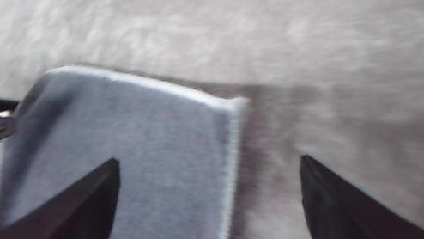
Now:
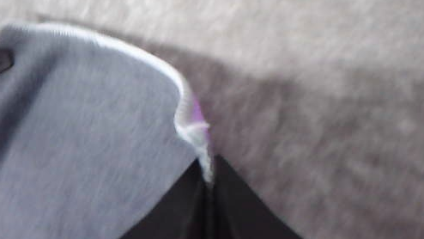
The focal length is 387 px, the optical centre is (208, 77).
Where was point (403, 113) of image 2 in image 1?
[326, 107]
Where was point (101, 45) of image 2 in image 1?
[114, 79]
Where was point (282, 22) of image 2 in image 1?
[248, 54]
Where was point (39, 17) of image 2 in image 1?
[54, 63]
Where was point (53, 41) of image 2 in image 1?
[71, 80]
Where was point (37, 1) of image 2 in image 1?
[51, 49]
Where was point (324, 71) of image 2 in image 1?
[276, 85]
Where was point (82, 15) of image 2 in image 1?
[93, 59]
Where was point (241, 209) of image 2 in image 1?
on the gripper
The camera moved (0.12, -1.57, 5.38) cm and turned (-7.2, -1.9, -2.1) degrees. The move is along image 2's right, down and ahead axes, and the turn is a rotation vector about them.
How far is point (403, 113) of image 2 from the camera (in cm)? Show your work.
Same point in image 1: (326, 107)
Lens distortion: small
Without the rotation = (326, 107) rotated by (7.2, 1.9, 2.1) degrees = (340, 63)
Disparity in x = 340 - 403 = -63 px
Pixels from centre = 340 - 208 = 132 px
Depth = (focal length × move right - pixels from centre × move ahead) / disparity = (387 × 0.12 - 132 × 5.38) / (-63) = (46.44 - 710.16) / (-63) = -663.72 / (-63) = 10.5 cm
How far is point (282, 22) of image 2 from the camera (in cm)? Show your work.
Same point in image 1: (248, 54)
Lens distortion: small
Without the rotation = (248, 54) rotated by (7.2, 1.9, 2.1) degrees = (263, 6)
Disparity in x = 263 - 282 = -19 px
Pixels from centre = 263 - 208 = 55 px
Depth = (focal length × move right - pixels from centre × move ahead) / disparity = (387 × 0.12 - 55 × 5.38) / (-19) = (46.44 - 295.9) / (-19) = -249.46 / (-19) = 13.1 cm
